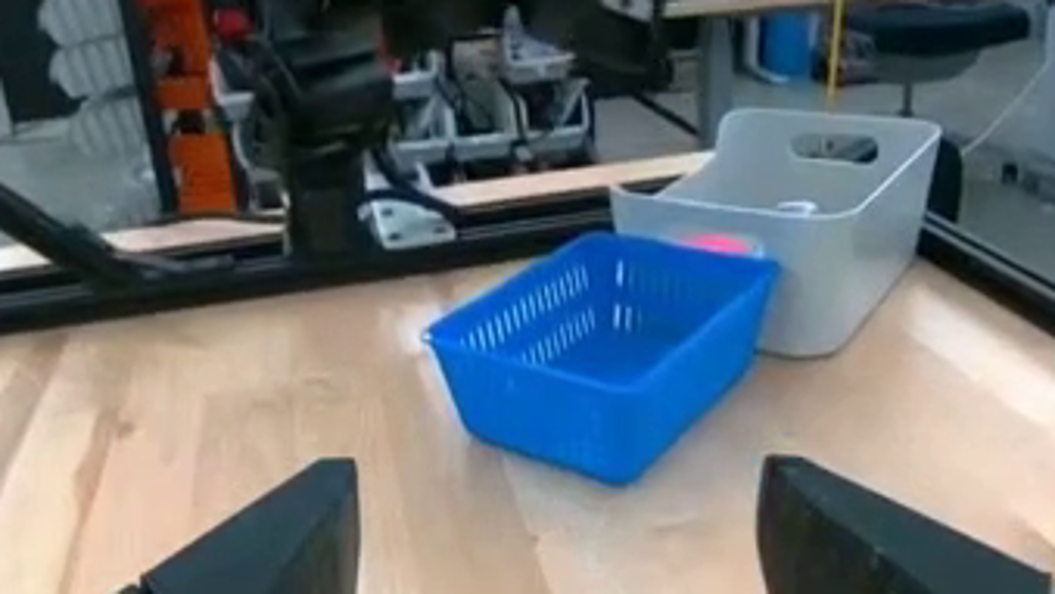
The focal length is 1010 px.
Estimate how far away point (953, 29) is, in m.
2.836
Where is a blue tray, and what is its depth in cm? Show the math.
Position in the image: (608, 346)
Edge pixels: (472, 434), (775, 261)
Span in pixels = √((775 − 472)² + (434 − 261)²) = 349 px
Physical span ≈ 17.1 cm
Distance = focal length × physical span / span in pixels = 1010 × 17.1 / 349 = 49.5 cm
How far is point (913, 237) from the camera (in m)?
0.603
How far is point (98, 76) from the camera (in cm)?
265.0
